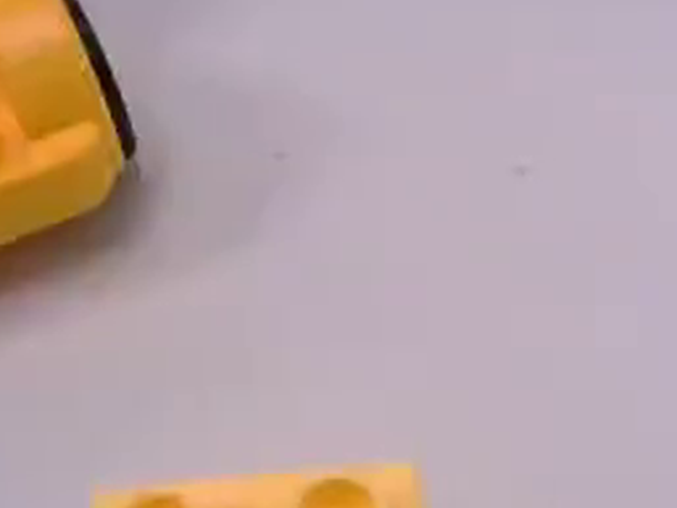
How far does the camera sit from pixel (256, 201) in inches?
6.2

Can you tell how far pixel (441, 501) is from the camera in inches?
4.7

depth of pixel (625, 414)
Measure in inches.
4.9

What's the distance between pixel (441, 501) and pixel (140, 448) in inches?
1.5

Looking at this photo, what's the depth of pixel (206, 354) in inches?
5.4

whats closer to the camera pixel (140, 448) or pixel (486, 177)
pixel (140, 448)

